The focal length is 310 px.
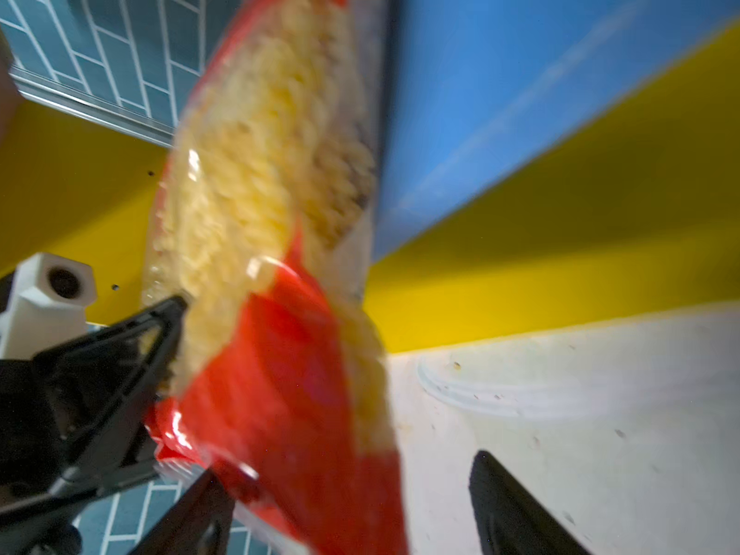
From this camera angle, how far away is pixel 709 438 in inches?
5.00

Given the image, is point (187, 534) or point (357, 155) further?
point (357, 155)

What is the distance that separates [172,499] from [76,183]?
370 mm

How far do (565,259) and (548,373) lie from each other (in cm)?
6.1

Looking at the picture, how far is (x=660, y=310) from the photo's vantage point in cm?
14.4

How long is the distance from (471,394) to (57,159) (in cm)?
44.3

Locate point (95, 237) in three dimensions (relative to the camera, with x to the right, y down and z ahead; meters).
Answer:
(-0.280, -0.038, 0.300)

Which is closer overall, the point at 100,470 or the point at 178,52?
the point at 100,470

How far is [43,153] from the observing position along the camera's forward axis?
0.975ft

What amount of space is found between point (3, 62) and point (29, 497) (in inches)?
14.81

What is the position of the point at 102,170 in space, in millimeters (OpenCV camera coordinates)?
(-286, -107, 319)

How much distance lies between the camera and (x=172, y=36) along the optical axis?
0.37 metres

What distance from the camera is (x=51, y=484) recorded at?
0.11 meters

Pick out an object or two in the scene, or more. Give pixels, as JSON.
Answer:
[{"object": "bag", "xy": [280, 408]}]

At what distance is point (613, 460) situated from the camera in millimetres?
150

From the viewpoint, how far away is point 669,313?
14.6 centimetres

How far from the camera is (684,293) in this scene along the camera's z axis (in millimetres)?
137

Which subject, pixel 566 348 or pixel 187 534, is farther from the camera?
pixel 566 348
